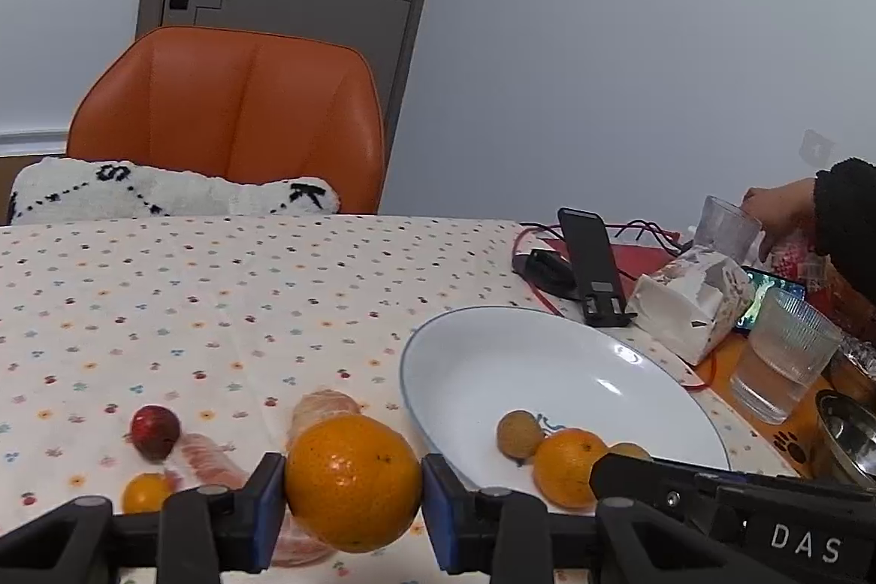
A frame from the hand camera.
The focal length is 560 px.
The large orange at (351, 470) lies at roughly 5.2 in from the camera.
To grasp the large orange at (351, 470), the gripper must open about 1.3 in.
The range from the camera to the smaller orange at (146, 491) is 8.6 in.
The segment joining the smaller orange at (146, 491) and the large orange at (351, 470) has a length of 5.0 in.
